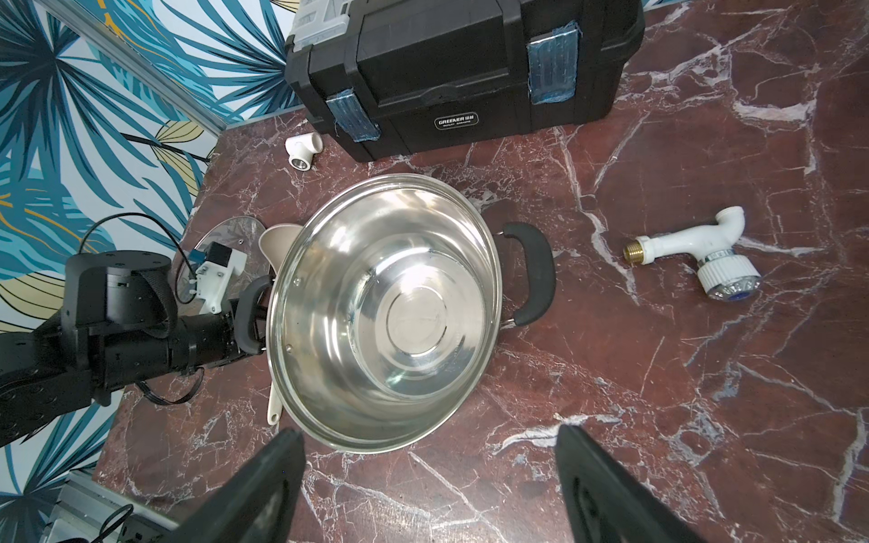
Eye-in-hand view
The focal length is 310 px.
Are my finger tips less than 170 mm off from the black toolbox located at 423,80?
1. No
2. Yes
1
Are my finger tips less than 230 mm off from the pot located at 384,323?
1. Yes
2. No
2
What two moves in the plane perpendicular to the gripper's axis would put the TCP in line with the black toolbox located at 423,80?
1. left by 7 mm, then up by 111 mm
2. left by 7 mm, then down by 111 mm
1
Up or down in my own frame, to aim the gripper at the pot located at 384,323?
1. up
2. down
2
